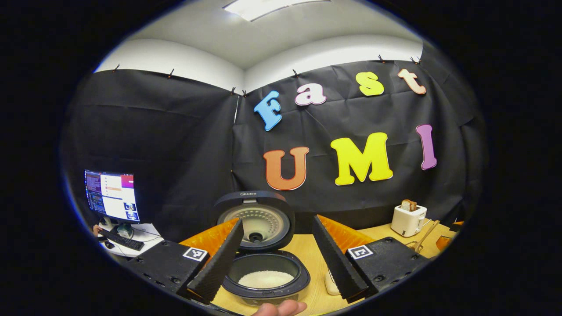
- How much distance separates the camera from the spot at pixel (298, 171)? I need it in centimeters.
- 80.1 centimeters or so.
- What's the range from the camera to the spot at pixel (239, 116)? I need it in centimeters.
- Its depth is about 113.2 centimeters.
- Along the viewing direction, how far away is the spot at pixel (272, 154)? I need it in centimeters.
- 90.6 centimeters, roughly.
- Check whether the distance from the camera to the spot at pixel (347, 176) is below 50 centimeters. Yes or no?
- no
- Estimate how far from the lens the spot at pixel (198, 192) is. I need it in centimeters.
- About 81.5 centimeters.
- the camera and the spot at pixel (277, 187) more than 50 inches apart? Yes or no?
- no
